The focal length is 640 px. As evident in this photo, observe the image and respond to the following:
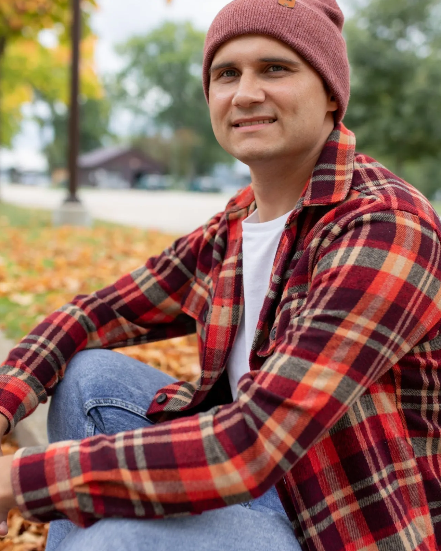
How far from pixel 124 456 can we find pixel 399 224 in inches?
28.8

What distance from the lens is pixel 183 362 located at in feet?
12.4

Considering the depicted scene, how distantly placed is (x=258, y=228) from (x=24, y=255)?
6024 mm

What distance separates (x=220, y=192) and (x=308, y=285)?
56257 millimetres

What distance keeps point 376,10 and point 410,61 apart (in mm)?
2981

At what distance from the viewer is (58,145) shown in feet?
239

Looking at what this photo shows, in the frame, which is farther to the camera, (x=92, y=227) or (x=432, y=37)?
(x=432, y=37)

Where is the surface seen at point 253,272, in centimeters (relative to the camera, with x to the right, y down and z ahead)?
(9, -1, 172)

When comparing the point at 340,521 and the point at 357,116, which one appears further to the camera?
the point at 357,116

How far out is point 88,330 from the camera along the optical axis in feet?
6.95

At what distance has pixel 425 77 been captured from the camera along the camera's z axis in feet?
93.5

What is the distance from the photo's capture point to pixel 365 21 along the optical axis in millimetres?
29520

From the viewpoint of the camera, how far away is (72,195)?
10924mm

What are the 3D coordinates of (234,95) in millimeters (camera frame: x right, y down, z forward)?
(36, -469, 1673)

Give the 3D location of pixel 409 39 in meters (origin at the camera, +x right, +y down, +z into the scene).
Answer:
(8.61, -10.80, 29.43)

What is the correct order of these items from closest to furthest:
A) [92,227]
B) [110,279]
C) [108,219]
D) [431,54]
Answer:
[110,279] < [92,227] < [108,219] < [431,54]

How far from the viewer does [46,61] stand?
22.0m

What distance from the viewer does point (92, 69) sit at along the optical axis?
2010cm

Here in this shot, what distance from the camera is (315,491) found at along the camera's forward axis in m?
1.35

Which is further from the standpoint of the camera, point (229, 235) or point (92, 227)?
point (92, 227)

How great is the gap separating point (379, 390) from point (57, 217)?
9.82m

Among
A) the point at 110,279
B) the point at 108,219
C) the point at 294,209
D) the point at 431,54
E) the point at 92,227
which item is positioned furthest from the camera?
the point at 431,54

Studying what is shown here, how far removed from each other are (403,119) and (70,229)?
2263 cm
